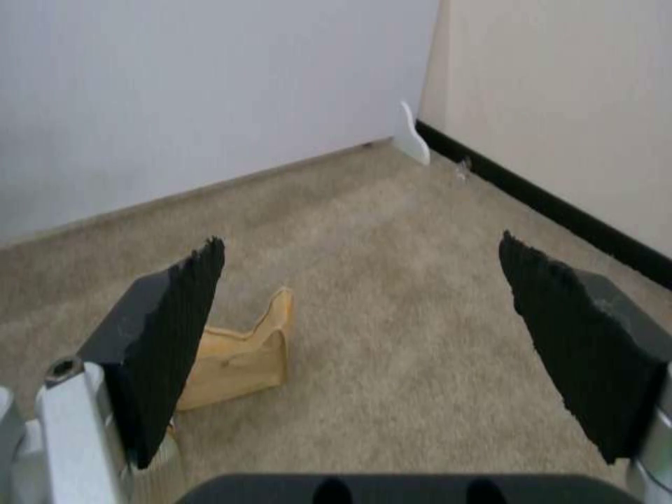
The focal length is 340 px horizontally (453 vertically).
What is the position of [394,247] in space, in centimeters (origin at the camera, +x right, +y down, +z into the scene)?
(11.9, -0.8, 71.2)

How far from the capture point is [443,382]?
507mm

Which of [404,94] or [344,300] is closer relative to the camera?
[344,300]

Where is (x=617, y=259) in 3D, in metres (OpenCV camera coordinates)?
(0.664, 0.013, 0.800)

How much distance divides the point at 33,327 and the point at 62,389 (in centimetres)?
53.7

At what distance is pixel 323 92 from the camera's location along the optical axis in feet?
2.689

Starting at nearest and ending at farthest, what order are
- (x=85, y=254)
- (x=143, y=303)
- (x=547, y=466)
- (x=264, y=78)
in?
(x=143, y=303)
(x=547, y=466)
(x=85, y=254)
(x=264, y=78)

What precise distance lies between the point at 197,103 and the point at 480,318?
60.1 cm

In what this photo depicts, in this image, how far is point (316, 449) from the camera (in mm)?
412

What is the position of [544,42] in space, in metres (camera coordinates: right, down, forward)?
(0.500, -0.382, 0.818)

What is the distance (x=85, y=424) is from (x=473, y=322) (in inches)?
24.29

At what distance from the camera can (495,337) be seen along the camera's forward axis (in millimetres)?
586

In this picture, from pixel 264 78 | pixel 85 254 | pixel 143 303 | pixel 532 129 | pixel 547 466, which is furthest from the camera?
pixel 532 129

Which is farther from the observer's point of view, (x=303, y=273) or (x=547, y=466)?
(x=303, y=273)

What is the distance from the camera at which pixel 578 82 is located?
786 mm

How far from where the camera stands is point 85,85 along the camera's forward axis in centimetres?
51.4

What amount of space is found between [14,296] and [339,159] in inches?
27.53

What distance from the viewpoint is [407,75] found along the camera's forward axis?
0.999 metres

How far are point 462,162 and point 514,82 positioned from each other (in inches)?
8.04

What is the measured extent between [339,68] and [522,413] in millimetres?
668

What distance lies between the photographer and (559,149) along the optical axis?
843 mm

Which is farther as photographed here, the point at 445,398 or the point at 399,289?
the point at 399,289

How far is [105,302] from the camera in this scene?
50.4 cm
